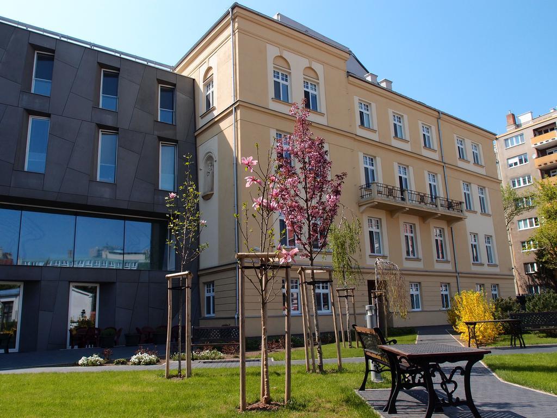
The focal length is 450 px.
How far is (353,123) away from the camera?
26.5m

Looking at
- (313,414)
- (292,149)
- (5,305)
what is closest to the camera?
(313,414)

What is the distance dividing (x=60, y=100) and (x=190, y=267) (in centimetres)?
970

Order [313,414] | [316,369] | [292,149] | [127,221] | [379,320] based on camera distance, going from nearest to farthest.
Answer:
[313,414] → [316,369] → [292,149] → [127,221] → [379,320]

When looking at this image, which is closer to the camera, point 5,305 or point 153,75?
point 5,305

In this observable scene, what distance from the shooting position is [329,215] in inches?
453

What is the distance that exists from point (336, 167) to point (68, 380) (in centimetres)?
1783

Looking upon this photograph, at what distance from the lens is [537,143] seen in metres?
55.3

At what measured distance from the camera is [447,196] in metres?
31.0

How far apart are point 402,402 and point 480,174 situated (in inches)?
1247

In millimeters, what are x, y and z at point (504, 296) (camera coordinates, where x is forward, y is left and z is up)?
(32469, -16238, -6273)

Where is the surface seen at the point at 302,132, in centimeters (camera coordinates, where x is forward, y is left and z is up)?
(1157, -61, 196)

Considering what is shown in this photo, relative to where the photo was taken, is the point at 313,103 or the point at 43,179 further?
the point at 313,103

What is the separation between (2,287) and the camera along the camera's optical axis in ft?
60.1

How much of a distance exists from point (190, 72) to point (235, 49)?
5057mm

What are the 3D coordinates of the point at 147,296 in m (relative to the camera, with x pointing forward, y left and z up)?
(20.86, 6.06, -4.03)

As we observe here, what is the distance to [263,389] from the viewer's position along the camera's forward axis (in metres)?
6.76

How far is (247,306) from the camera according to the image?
1945 cm

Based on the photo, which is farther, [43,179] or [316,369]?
[43,179]

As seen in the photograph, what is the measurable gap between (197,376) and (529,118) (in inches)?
2522

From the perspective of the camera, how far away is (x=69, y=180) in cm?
1978

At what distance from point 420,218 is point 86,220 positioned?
19.2 metres

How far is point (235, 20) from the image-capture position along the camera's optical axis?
886 inches
